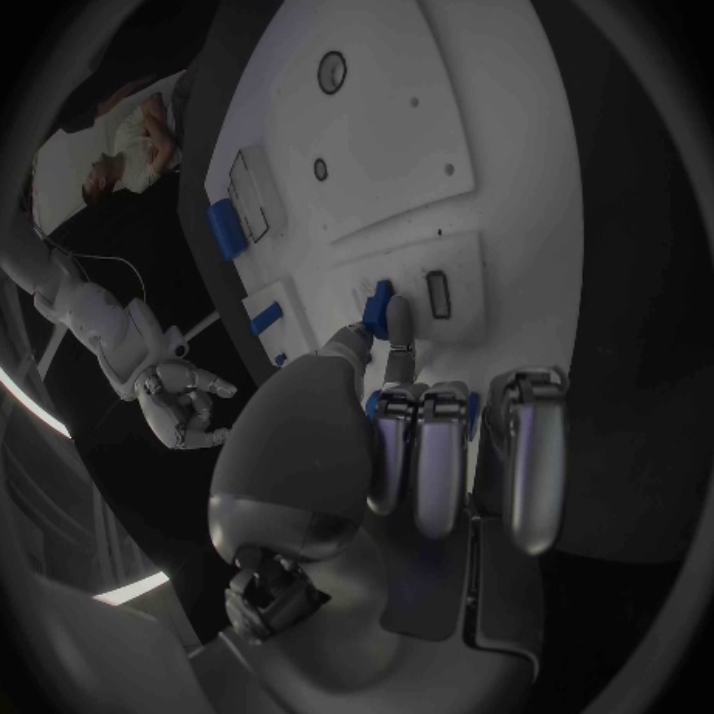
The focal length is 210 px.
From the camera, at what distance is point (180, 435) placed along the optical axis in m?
0.228

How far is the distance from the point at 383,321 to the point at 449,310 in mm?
40

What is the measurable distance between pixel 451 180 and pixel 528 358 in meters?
0.090

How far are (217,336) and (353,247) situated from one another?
1295 mm

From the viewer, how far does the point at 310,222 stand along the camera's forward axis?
15.7cm

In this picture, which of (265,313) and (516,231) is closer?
(516,231)

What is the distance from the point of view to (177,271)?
93.2cm

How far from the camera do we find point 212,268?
41.0 cm

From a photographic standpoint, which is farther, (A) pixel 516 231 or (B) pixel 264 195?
(B) pixel 264 195

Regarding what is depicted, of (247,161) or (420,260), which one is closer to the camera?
(420,260)

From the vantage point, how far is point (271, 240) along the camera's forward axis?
0.659 ft

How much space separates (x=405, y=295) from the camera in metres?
0.127

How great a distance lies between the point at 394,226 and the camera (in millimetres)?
117

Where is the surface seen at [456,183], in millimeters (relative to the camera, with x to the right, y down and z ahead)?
(45, -64, 77)

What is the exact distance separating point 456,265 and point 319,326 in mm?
152

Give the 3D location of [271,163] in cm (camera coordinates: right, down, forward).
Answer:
(-7.6, -13.7, 14.7)

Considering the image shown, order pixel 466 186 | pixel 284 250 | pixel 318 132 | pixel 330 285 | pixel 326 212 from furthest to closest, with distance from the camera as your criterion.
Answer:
pixel 284 250 > pixel 330 285 > pixel 326 212 > pixel 318 132 > pixel 466 186

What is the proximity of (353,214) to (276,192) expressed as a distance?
92 mm

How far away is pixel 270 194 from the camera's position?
0.155 m

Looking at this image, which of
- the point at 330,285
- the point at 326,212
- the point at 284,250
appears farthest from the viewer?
the point at 284,250

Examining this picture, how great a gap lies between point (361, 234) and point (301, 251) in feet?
0.240

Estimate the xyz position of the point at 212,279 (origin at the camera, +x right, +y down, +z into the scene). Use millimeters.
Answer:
(-361, -157, 441)

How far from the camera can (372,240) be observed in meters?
0.132
